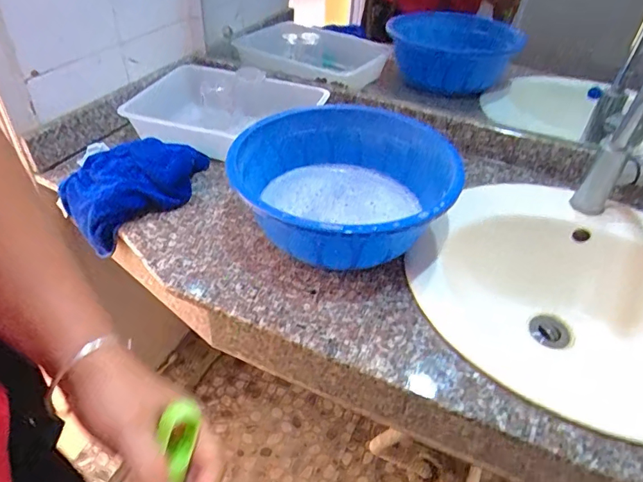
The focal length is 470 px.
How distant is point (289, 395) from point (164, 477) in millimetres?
1007

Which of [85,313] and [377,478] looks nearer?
[85,313]

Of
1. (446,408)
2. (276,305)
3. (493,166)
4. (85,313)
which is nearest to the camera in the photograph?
(85,313)

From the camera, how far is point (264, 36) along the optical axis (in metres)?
1.04

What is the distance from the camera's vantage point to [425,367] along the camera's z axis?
529 mm

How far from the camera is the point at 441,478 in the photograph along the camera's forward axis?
43.81 inches

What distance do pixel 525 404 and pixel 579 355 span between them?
274 mm

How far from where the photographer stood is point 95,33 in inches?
30.38

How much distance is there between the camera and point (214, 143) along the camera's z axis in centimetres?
83.1

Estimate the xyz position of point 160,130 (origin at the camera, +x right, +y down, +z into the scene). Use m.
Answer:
(-0.287, -0.197, 0.844)

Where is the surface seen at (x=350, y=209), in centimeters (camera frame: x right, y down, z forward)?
(4.1, -4.4, 67.5)

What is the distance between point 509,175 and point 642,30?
0.31 m

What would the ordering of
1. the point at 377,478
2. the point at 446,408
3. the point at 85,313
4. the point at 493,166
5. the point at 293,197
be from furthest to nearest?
the point at 377,478 > the point at 493,166 > the point at 293,197 > the point at 446,408 > the point at 85,313

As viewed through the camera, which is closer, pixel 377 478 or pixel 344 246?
pixel 344 246

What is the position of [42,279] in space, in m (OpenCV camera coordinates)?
(-0.189, 0.026, 0.321)

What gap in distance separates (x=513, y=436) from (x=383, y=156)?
1.386ft

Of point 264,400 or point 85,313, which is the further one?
point 264,400

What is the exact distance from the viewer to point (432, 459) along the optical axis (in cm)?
113.6

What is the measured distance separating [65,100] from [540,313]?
813 millimetres

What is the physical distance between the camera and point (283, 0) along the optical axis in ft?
3.52

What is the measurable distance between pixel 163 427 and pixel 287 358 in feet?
1.02

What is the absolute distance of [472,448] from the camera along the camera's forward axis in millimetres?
548

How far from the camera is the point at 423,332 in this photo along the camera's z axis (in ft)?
1.84
